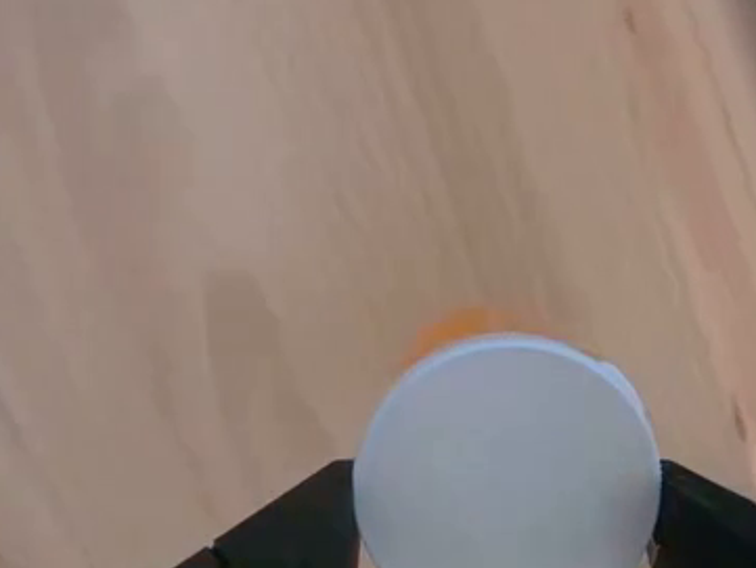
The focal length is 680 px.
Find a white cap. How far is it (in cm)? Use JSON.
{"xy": [507, 457], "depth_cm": 9.6}
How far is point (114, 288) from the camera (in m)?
0.187
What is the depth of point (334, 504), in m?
0.087
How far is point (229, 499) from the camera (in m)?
0.200
